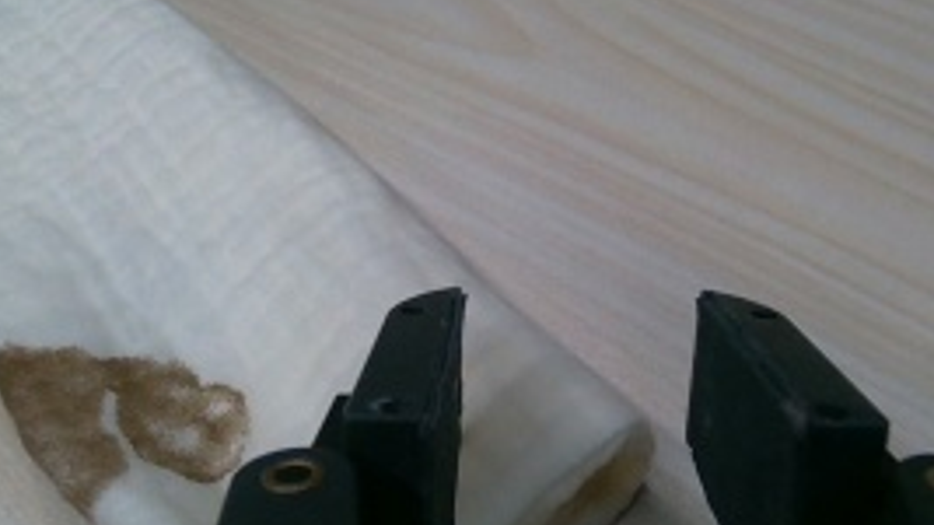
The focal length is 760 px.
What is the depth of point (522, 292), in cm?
14.5
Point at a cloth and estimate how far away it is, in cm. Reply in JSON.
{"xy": [141, 215], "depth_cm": 13.8}
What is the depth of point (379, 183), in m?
0.137
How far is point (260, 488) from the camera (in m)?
0.065
